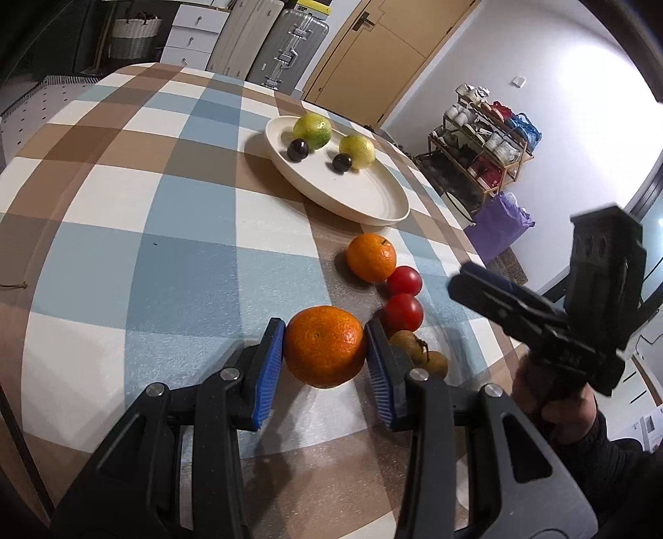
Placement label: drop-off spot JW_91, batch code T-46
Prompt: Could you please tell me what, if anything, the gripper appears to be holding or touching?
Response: The gripper's blue-padded fingers appear to be touching an orange citrus fruit between them.

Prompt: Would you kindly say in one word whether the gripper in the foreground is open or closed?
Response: Open

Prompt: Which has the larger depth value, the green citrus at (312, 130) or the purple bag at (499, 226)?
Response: the purple bag

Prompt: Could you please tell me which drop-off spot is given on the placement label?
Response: Drop-off spot JW_91

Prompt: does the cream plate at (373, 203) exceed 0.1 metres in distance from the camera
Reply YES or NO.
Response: YES

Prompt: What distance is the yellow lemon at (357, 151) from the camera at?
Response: about 0.366 metres

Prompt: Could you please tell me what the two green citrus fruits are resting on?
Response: The two green citrus fruits are on a pale plate.

